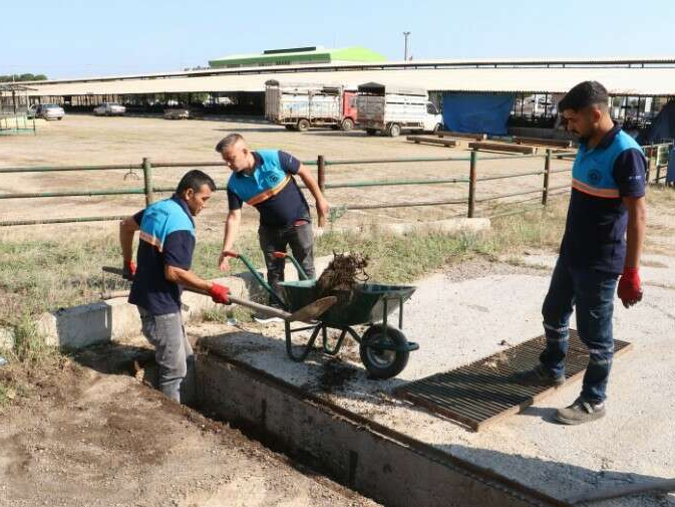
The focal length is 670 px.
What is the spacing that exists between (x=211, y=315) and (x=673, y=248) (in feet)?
21.6

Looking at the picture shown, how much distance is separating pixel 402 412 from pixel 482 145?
26.0 m

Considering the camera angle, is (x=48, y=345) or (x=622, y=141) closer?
(x=622, y=141)

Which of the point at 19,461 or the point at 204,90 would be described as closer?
the point at 19,461

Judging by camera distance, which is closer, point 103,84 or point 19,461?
point 19,461

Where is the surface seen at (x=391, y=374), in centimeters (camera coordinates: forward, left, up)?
(439, -36, -80)

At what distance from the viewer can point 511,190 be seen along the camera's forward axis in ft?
51.7

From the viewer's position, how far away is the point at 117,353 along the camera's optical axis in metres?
4.89

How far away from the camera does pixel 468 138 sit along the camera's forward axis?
33.9m

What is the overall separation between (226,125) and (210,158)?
72.9ft

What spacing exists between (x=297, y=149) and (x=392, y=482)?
22592mm

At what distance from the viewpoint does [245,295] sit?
5976 mm

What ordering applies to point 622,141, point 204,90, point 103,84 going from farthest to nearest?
point 103,84 → point 204,90 → point 622,141

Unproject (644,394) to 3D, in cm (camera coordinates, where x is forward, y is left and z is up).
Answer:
(431, -200, -91)

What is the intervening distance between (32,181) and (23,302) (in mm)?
12082

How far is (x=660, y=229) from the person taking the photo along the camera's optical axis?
10.3 meters

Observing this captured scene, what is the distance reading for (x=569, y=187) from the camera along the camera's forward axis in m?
15.3

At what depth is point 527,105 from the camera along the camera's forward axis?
1605 inches

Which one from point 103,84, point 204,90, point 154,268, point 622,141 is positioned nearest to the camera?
point 622,141

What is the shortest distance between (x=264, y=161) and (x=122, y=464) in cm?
240

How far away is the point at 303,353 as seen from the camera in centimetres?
469

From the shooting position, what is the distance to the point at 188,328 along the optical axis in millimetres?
5358

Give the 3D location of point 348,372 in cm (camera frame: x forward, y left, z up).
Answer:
(455, -8, -82)
